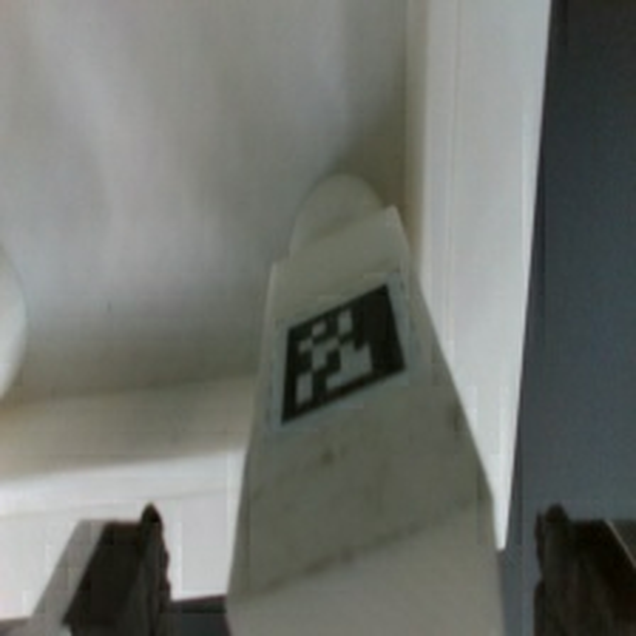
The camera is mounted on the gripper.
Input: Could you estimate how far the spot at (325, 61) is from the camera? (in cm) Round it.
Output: Around 13 cm.
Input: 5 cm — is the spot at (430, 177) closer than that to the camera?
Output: No.
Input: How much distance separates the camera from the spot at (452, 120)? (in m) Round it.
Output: Around 0.11 m.
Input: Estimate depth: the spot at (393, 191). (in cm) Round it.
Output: Around 14 cm.
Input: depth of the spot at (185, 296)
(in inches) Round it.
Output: Around 6 in.
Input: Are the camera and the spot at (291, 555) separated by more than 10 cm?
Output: No.
